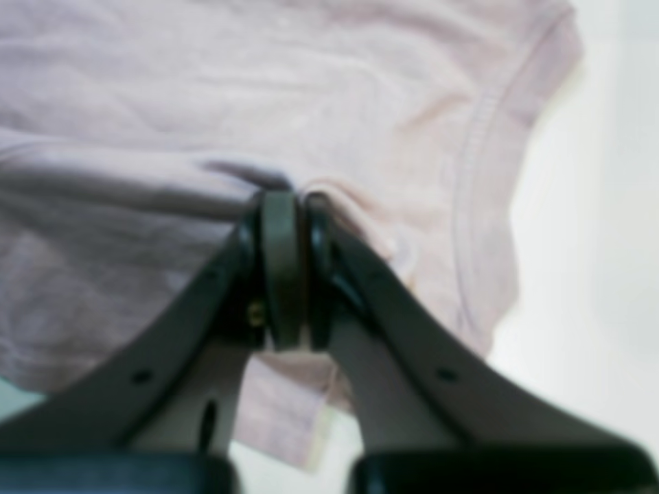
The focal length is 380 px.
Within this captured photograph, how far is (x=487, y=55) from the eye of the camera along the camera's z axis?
202 mm

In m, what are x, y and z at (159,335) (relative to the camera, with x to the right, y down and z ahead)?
(-0.031, 0.016, 0.066)

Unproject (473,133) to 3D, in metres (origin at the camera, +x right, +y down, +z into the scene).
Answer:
(0.072, -0.058, 0.198)

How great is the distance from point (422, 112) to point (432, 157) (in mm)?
23

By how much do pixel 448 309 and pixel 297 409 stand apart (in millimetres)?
84

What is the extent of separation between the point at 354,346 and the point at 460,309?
115 mm

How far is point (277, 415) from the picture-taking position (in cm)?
17.0

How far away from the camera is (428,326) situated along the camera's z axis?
7.2 centimetres

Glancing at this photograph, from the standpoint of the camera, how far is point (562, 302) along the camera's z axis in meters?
0.205

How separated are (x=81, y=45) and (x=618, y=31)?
28.6 cm

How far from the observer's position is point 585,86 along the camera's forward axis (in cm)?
21.5

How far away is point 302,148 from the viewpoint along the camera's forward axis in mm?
175

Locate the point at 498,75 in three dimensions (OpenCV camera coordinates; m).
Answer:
(0.086, -0.089, 0.201)

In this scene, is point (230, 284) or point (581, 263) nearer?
point (230, 284)

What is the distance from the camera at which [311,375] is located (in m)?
0.170

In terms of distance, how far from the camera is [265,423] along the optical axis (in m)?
0.170

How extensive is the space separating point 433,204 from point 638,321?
4.97 inches

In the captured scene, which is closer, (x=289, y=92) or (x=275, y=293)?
(x=275, y=293)

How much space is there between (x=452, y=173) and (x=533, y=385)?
11.6 centimetres

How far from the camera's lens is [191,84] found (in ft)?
0.592
